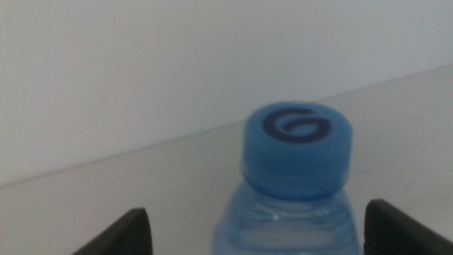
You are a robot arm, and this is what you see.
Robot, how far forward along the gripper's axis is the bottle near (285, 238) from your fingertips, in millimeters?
Still 134 mm.
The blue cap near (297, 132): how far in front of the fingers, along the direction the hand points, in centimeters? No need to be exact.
I'd say 28 cm.
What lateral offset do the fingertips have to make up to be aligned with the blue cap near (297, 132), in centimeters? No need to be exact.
It comes to 5 cm right.
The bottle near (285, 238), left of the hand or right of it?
Right, judging by the image.
